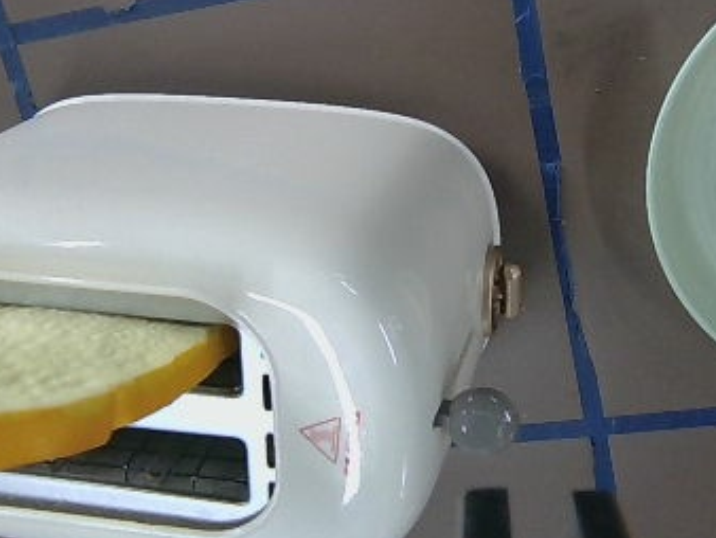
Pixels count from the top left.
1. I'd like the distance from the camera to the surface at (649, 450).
It's 47.9 cm away.
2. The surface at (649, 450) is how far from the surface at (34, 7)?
Around 36.2 cm, point to point.
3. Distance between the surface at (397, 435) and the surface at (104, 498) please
About 11.5 cm, straight-line.
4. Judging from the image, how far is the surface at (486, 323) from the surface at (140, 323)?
I'd say 14.4 cm.
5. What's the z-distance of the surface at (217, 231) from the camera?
It's about 31.6 cm away.
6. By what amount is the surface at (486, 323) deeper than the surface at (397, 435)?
Roughly 8.6 cm farther from the camera.
